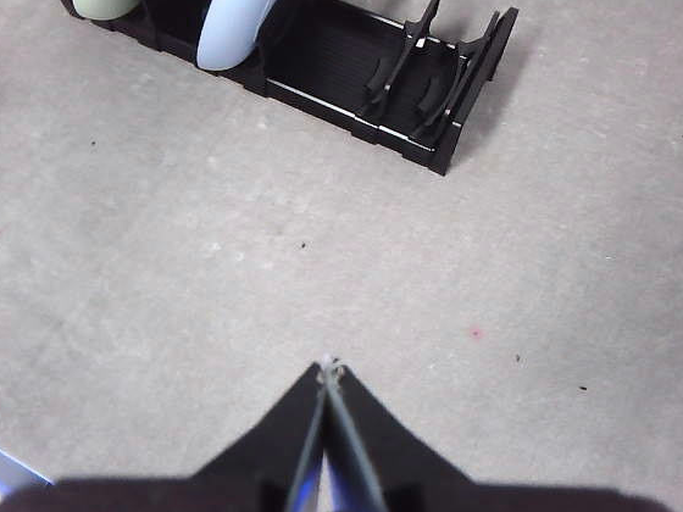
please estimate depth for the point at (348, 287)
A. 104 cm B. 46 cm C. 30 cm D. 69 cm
B. 46 cm

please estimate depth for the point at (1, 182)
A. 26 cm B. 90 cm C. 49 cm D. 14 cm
C. 49 cm

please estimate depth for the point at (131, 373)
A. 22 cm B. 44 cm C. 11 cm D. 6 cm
B. 44 cm

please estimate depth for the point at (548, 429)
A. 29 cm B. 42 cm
B. 42 cm

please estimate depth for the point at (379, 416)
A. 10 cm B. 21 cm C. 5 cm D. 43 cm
A. 10 cm

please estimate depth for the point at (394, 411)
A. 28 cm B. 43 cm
B. 43 cm

